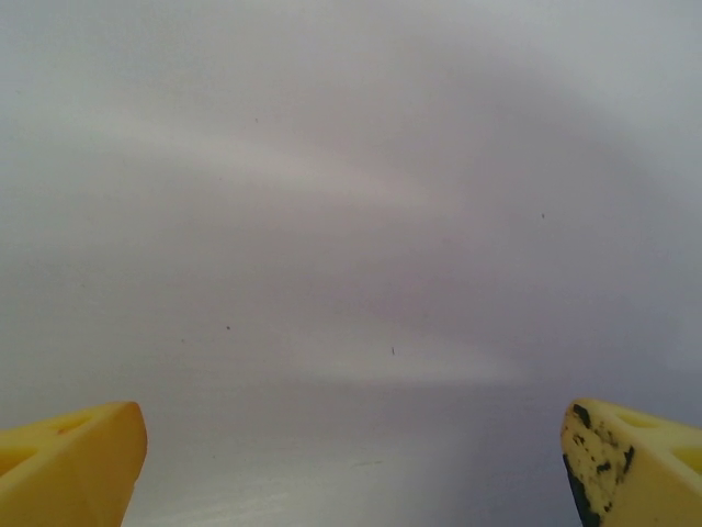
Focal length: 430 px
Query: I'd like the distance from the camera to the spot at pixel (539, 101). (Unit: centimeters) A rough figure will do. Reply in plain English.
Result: Relative to the camera, the spot at pixel (539, 101) sits at a depth of 25 centimeters.
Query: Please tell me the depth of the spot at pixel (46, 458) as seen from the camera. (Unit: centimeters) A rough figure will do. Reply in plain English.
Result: From the lens, the spot at pixel (46, 458) is about 7 centimeters away.
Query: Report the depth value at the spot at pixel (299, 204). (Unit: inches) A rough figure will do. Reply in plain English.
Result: Relative to the camera, the spot at pixel (299, 204) sits at a depth of 6 inches.
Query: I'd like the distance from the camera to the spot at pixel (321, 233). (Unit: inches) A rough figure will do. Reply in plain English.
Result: The spot at pixel (321, 233) appears at a camera distance of 6 inches.
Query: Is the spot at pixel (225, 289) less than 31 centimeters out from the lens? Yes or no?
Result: yes
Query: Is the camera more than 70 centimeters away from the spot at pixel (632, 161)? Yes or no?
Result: no
